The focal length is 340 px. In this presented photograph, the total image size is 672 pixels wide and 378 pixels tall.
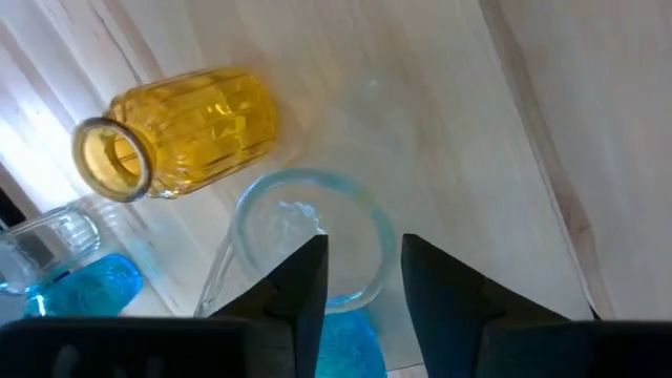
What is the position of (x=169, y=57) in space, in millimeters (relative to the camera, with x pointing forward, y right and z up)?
(232, -116, 93)

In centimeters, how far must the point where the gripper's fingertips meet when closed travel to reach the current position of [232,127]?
11.2

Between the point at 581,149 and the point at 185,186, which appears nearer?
the point at 185,186

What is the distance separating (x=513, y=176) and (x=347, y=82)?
0.121 m

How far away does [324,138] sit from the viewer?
0.229m

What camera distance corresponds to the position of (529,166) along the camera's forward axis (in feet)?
0.686

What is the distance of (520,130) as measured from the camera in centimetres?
20.2

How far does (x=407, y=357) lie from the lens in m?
0.281

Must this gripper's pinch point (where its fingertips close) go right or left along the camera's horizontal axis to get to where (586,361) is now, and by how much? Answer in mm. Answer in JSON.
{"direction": "right", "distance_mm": 19}

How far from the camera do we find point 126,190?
0.139m

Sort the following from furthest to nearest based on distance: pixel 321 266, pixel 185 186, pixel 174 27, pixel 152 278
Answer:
pixel 152 278
pixel 174 27
pixel 185 186
pixel 321 266

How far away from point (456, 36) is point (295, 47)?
9.6 cm

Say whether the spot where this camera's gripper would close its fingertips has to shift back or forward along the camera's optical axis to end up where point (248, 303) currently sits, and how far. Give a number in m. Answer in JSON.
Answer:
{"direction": "back", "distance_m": 0.048}

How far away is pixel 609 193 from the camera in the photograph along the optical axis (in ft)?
0.808

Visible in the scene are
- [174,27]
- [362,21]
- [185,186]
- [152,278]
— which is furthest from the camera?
[152,278]

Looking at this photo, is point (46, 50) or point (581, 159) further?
point (46, 50)

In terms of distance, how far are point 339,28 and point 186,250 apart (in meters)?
0.265

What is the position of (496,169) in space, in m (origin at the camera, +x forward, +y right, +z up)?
(0.214, 0.100, 0.014)

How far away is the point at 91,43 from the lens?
0.938 feet

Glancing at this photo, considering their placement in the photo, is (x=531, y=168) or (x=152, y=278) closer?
(x=531, y=168)

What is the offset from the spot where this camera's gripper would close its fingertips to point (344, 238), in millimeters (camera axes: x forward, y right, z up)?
(145, -5, -16)

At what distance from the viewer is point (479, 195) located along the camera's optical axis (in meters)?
0.223

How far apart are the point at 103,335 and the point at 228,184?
285 millimetres

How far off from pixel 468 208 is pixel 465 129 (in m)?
0.053

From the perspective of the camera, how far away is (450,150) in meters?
0.216

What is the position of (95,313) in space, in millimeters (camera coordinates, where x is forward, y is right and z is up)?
(319, -230, -115)

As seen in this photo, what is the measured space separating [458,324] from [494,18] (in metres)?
0.223
